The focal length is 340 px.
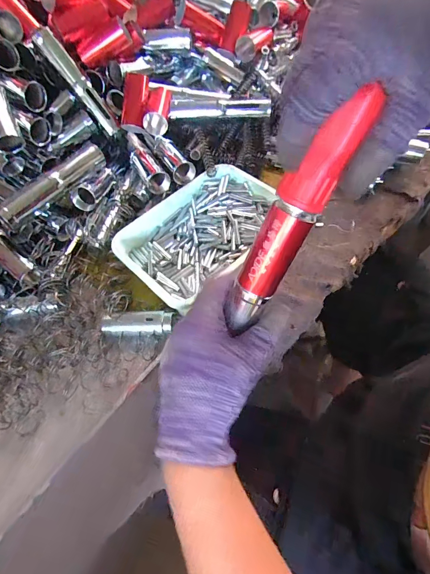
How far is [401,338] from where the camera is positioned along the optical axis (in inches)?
19.19

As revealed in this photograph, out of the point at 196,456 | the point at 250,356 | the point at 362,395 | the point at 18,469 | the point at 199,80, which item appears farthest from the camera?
the point at 199,80

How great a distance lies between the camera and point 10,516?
265 mm

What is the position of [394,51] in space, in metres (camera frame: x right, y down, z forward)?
(0.076, -0.099, 0.141)

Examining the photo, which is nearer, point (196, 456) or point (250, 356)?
point (196, 456)

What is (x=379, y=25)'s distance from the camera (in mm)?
136

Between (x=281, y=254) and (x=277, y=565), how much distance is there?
0.716 ft

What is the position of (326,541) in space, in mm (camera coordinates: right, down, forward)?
(116, 265, 349)

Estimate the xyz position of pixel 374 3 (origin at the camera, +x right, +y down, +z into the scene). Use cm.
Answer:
(6.5, -11.4, 13.5)

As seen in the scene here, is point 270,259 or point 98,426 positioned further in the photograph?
point 98,426

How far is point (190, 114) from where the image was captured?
0.42 m

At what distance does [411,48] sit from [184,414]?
23.0 cm

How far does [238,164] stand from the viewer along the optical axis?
404 mm

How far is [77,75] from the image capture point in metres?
0.40

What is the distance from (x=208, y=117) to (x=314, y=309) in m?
0.27

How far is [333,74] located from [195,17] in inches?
16.17

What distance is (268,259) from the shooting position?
21.9 cm

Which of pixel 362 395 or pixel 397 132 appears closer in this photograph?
pixel 397 132

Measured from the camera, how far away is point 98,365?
315mm

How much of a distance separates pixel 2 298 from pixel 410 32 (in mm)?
397

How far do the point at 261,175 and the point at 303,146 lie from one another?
25.3 centimetres

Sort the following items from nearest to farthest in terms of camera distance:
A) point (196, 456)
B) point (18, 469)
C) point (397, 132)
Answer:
point (397, 132)
point (196, 456)
point (18, 469)

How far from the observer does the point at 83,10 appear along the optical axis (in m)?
0.39
